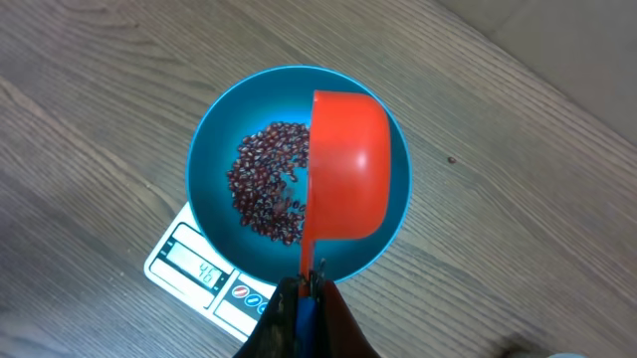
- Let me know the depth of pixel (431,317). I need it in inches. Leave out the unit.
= 13.1
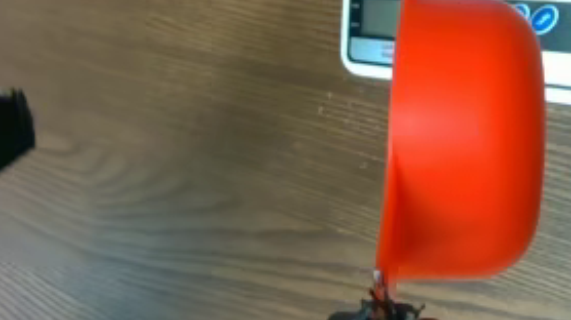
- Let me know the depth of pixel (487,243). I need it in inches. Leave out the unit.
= 4.6
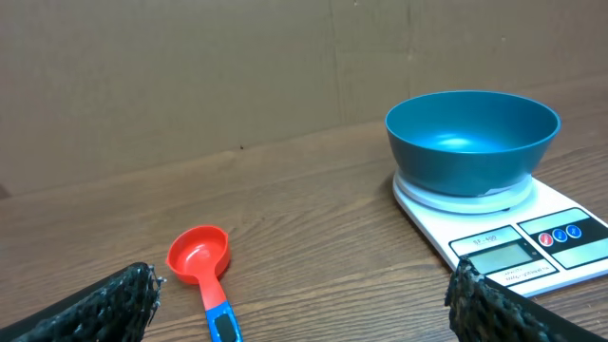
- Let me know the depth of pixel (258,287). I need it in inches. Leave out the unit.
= 12.1
